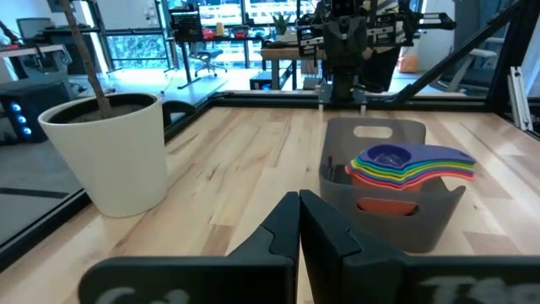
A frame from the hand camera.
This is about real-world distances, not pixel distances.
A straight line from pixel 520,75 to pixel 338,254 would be 79.9 centimeters long.
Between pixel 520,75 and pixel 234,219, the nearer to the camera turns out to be pixel 234,219.
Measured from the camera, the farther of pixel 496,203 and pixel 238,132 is pixel 238,132.
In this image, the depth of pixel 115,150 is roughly 31.6 centimeters.
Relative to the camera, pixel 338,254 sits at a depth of 6.0 centimeters.
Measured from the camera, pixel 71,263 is 28.9 centimeters away.
